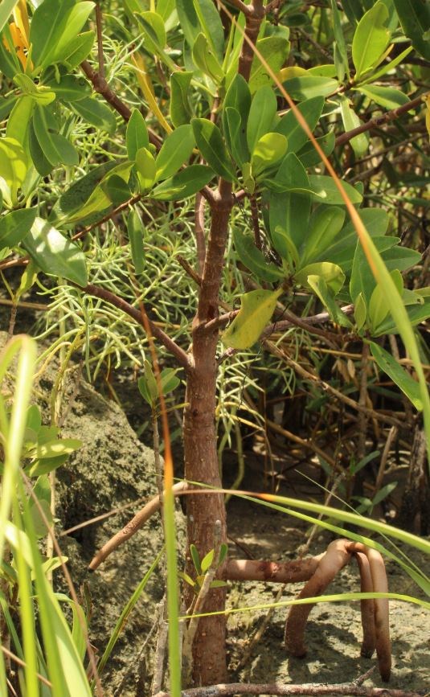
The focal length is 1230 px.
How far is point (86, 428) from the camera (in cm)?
189.4
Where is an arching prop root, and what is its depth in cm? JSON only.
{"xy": [367, 607], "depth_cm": 166.2}
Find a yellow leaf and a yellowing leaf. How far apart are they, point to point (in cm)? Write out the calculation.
Yellow leaf: at (149, 91), depth ≈ 155.8 cm
Yellowing leaf: at (251, 318), depth ≈ 137.3 cm
Difference across the image ≈ 31.7 cm
Depth difference = 155.8 - 137.3 = 18.5 cm
Total distance = sqrt(difference across the image^2 + depth difference^2) = sqrt(31.7^2 + 18.5^2) = 36.7 cm
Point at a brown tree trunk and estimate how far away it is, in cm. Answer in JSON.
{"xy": [207, 445], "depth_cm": 161.1}
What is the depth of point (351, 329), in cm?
139.5
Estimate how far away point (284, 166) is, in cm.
137.5
